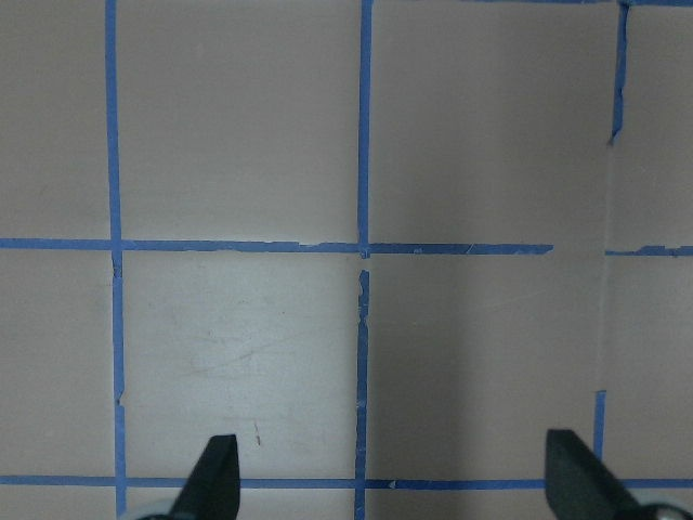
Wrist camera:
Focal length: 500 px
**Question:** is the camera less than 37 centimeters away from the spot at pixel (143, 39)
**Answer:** no

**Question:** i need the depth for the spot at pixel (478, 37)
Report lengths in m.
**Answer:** 0.478 meters

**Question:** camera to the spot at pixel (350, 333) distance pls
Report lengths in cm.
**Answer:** 49.7 centimeters

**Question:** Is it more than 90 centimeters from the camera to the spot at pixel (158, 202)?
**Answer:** no

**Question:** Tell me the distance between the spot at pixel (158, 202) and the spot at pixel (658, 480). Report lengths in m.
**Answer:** 0.576 meters

